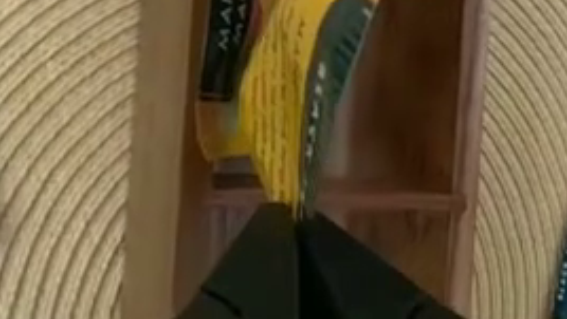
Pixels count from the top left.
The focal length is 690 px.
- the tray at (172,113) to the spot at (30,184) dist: 56 millimeters
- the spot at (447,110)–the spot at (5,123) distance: 114 millimeters
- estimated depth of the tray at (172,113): 147 millimeters
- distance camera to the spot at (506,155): 243 millimeters
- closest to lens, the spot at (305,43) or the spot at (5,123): the spot at (305,43)
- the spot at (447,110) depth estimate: 177 millimeters
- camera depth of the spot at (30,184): 179 millimeters
